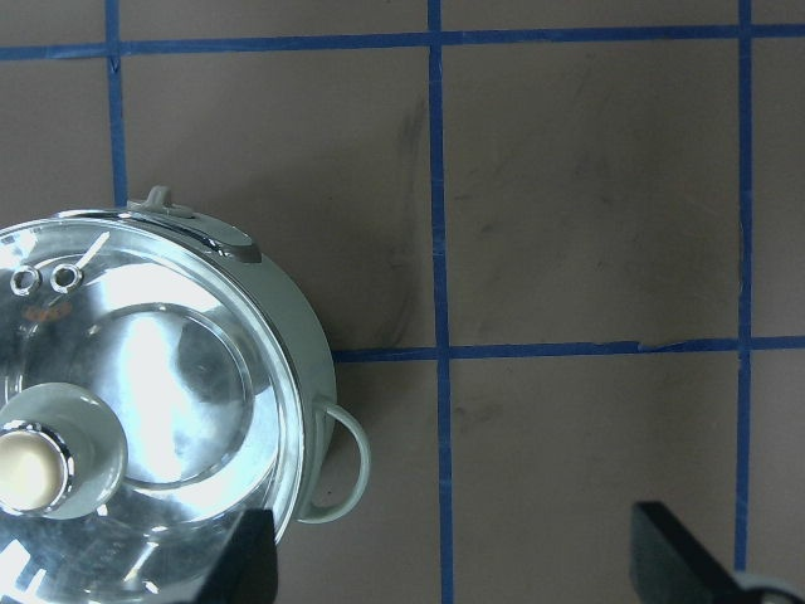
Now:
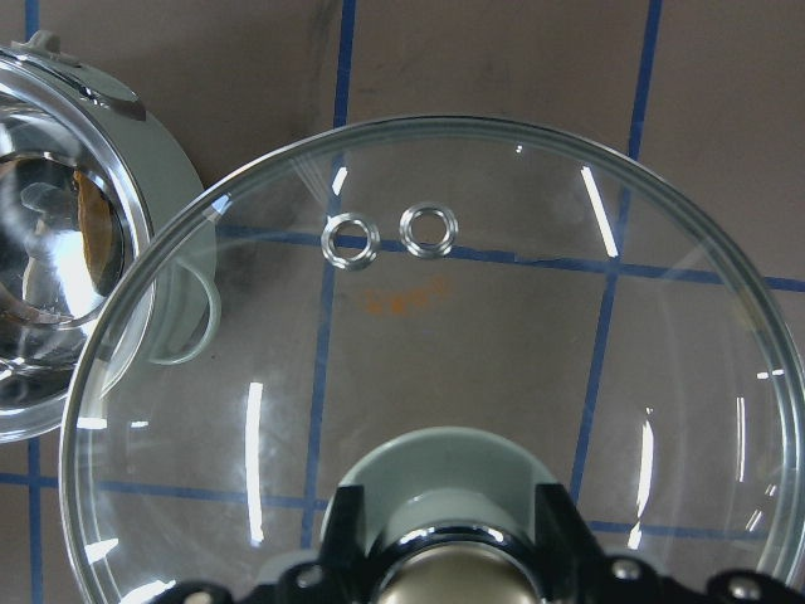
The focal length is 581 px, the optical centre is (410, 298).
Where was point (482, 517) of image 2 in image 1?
out of view
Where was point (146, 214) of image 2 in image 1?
[291, 366]
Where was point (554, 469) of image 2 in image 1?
hidden
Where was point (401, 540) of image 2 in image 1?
out of view
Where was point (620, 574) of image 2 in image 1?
on the gripper
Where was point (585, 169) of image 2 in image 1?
moved
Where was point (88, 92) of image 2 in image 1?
[212, 243]
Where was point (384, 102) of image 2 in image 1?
[482, 206]
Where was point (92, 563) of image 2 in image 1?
out of view
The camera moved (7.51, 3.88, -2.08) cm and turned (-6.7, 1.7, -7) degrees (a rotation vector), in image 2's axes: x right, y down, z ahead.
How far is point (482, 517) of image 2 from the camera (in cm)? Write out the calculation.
Match in image 1: out of view, so can't triangulate
Depth by eye ≈ 13.4 cm
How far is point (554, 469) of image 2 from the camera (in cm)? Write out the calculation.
Match in image 1: hidden, so can't triangulate
Depth by eye ≈ 50.2 cm
